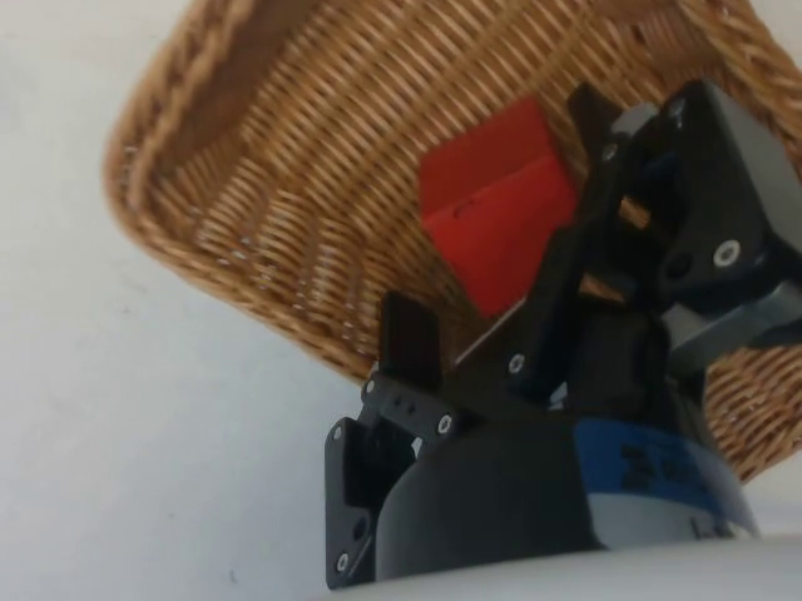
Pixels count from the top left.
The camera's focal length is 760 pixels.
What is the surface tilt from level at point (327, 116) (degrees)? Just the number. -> 3
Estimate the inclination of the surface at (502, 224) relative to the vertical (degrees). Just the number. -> 86
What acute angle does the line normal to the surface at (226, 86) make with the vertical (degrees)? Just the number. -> 69
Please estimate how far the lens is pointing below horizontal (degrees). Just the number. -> 53
